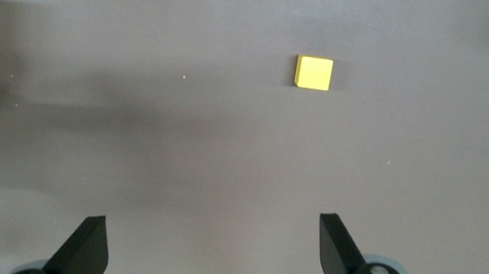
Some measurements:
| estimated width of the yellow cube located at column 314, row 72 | 6 cm |
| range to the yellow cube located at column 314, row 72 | 57 cm |
